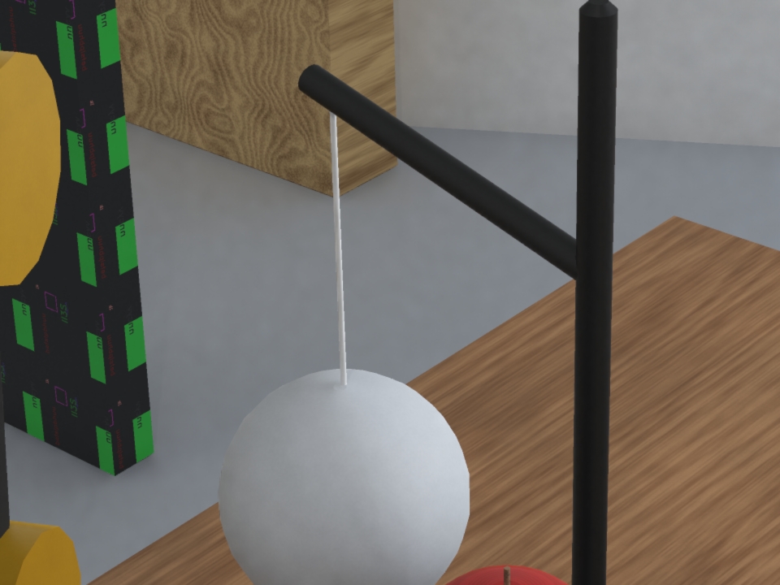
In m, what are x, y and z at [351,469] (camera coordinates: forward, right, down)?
(0.613, -0.010, 0.044)

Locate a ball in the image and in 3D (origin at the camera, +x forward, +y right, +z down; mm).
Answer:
(344, 485), at (612, -12, 48)

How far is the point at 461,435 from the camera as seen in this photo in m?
1.185

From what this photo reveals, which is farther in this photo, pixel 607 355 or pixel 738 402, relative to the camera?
pixel 738 402

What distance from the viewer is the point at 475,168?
3.177 meters

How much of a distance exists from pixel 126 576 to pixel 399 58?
221.0 centimetres

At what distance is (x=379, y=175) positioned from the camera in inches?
124.60

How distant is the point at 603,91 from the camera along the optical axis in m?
0.518

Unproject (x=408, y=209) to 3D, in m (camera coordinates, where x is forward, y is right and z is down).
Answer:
(3.079, 0.023, -0.105)

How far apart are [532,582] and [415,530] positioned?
0.338m

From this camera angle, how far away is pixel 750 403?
1205 millimetres

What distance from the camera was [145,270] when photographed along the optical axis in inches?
116.21

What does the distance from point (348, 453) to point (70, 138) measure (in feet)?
5.884

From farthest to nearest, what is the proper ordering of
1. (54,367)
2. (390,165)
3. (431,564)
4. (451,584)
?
1. (390,165)
2. (54,367)
3. (451,584)
4. (431,564)

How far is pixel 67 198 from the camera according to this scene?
7.915 feet

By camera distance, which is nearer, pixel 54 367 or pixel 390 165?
pixel 54 367

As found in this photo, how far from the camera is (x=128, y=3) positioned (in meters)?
3.226

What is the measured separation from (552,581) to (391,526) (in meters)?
0.351
